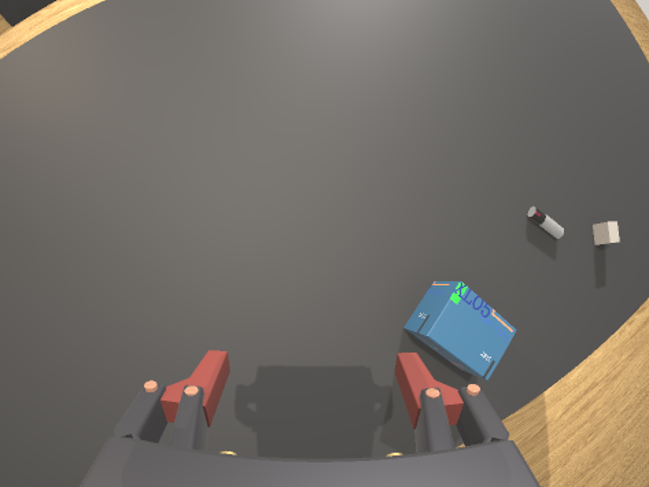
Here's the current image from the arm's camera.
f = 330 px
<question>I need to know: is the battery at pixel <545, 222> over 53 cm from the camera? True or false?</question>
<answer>False</answer>
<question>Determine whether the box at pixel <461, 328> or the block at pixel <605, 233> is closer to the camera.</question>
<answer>The box</answer>
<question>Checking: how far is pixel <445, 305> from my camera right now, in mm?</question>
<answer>About 238 mm</answer>
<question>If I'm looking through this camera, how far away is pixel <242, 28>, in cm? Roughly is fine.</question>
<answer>About 29 cm</answer>
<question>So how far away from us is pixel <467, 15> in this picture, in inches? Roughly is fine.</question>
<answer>About 13 in</answer>
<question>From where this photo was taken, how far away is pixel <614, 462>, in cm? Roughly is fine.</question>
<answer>About 116 cm</answer>
